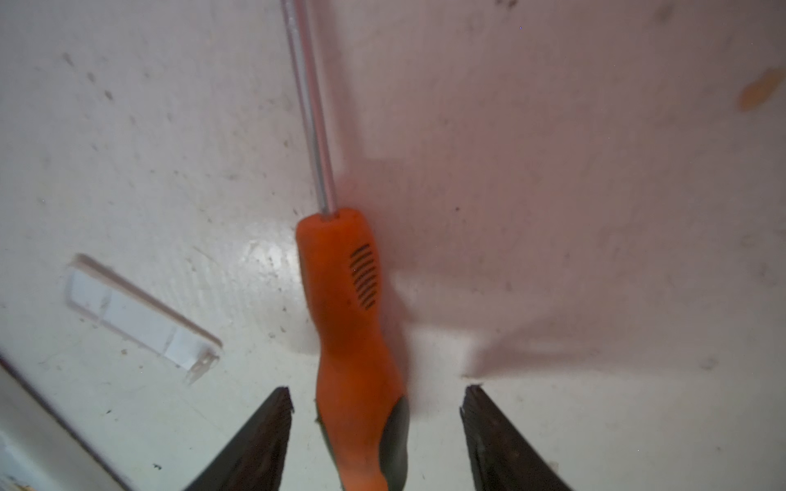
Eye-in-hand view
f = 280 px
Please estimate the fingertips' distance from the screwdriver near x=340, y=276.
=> 5.2 cm
